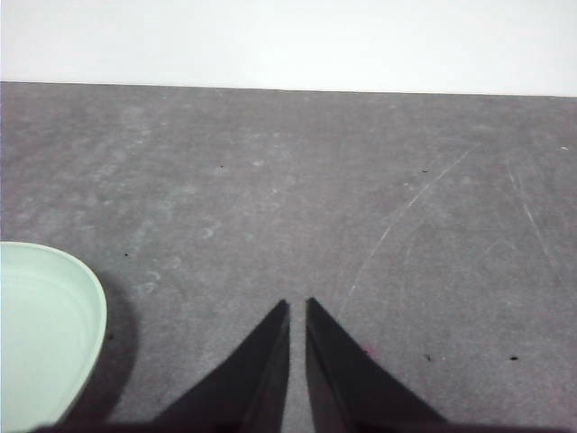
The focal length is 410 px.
Input: Give the horizontal offset in the image from the fingertips to the green plate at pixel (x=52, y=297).
A. right 16.2 centimetres
B. left 16.2 centimetres
Output: B
Input: Would a 20 centimetres advance of the TCP along its approach vector fall short of the green plate?
A. No
B. Yes
Output: A
